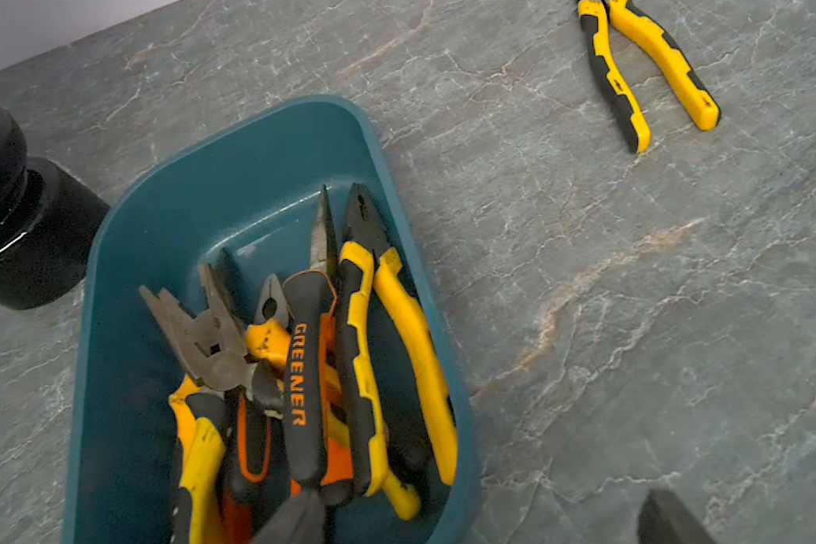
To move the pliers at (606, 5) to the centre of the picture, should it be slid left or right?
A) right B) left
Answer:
B
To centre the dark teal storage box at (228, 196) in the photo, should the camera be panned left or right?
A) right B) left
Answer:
B
